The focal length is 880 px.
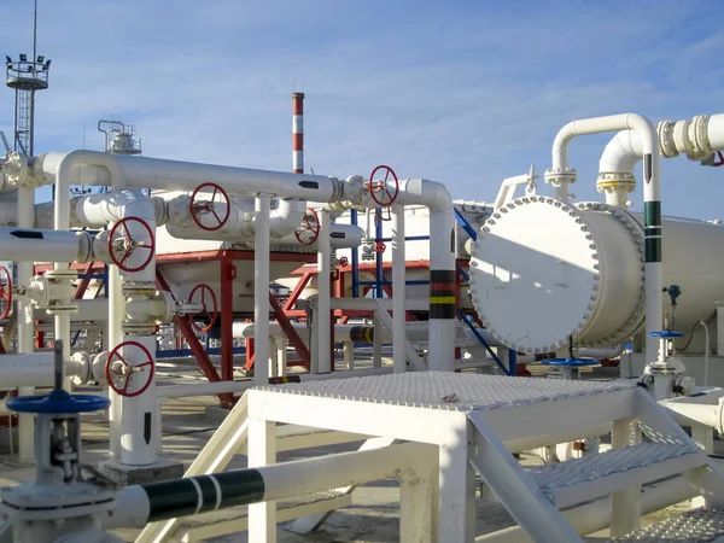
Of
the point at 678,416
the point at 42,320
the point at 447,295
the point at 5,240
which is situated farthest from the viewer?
the point at 42,320

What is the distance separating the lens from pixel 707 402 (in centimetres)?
553

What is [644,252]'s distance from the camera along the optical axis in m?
7.38

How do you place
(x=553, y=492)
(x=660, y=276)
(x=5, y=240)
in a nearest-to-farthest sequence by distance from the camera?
(x=553, y=492) → (x=5, y=240) → (x=660, y=276)

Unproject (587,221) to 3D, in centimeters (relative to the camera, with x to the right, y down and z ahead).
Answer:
(186, -41, 730)

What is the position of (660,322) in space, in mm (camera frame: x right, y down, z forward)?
(2464, 423, 7273)

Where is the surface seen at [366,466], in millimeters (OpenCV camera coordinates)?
(17, 773, 3498)

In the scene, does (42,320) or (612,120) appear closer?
(612,120)

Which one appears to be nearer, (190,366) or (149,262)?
(149,262)

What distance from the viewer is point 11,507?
7.21 feet

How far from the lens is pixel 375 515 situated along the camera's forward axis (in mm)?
5332

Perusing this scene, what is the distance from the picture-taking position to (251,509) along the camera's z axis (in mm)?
3840

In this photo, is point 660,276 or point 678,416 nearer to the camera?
point 678,416

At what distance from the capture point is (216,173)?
7.91m

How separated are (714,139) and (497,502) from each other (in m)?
4.38

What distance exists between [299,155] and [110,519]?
10743 millimetres

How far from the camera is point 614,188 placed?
899 centimetres

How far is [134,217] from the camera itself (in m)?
6.27

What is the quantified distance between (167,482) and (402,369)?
6.73 metres

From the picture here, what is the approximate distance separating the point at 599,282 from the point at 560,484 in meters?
4.12

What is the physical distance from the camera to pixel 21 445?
22.9 ft

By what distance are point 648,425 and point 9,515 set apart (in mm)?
3086

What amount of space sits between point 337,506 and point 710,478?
5.81 ft
